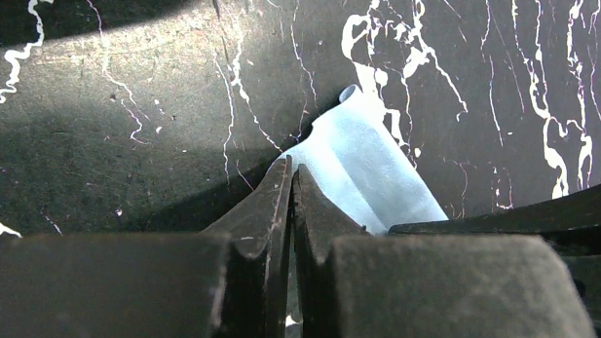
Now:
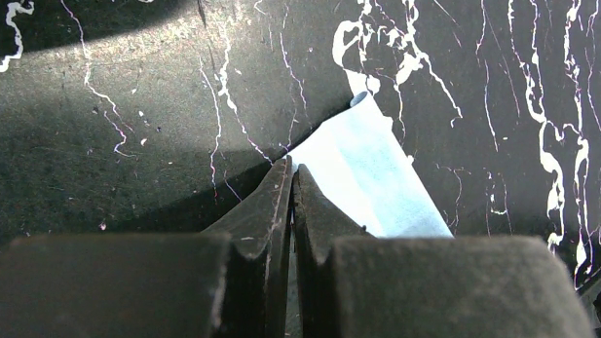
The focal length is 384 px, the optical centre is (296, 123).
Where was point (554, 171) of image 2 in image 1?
[558, 167]
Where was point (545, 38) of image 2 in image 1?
[549, 35]
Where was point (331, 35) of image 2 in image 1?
[340, 28]
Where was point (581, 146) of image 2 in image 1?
[584, 143]
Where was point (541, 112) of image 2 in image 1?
[544, 108]
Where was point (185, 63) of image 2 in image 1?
[199, 53]
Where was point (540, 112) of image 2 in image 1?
[543, 108]
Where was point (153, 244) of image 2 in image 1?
on the gripper
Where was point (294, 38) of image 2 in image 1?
[305, 31]
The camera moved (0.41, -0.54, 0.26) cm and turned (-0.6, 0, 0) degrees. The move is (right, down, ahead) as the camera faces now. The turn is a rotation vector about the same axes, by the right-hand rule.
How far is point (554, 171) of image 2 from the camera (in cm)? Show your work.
In image 1: (558, 167)
Lens distortion: small
Corrected for the turn = (558, 167) rotated by (0.6, 0, 0) degrees = (558, 163)
Parallax in y = 163 - 171 = -8 px, too small to triangulate
Depth ≈ 25.7 cm
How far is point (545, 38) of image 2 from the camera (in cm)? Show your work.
In image 1: (549, 35)
Lens distortion: small
Corrected for the turn = (549, 35) rotated by (0.6, 0, 0) degrees = (550, 31)
Parallax in y = 31 - 38 = -7 px, too small to triangulate
Depth ≈ 24.6 cm
